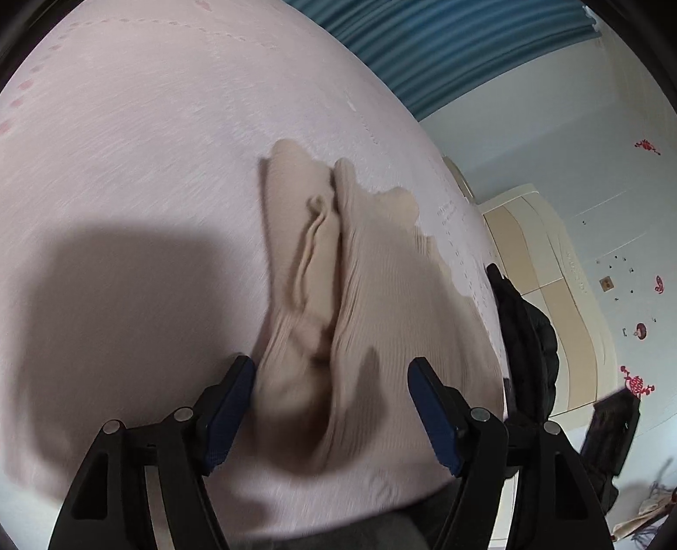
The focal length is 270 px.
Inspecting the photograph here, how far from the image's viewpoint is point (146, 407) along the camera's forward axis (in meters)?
0.067

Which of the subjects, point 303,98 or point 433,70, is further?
point 433,70

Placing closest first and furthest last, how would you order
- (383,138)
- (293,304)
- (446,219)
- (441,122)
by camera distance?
(293,304), (383,138), (446,219), (441,122)

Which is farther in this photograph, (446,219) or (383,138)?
(446,219)

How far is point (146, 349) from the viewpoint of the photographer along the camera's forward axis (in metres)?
0.076

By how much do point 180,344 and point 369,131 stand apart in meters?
0.467

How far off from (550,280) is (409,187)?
1433 mm

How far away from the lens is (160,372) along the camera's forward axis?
0.254ft

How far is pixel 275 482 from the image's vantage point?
0.089m

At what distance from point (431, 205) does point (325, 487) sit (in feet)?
1.828

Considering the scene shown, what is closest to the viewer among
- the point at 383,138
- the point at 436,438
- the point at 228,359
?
the point at 436,438

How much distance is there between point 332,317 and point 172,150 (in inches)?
5.17

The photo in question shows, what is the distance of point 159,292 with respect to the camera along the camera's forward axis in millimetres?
89

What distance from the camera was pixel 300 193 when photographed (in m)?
0.167

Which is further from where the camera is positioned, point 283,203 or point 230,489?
point 283,203

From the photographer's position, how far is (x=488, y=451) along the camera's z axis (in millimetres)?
51

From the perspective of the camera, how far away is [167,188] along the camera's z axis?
108mm

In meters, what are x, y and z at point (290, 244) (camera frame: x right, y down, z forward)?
(-0.027, -0.017, 0.147)

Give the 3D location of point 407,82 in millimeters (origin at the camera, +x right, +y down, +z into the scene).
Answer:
(562, -1551, 1690)

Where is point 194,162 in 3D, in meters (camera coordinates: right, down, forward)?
(-0.081, -0.065, 0.126)

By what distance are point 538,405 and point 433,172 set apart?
79.2cm

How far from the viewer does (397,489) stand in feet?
0.441

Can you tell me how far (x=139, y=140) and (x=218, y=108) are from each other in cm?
8.1
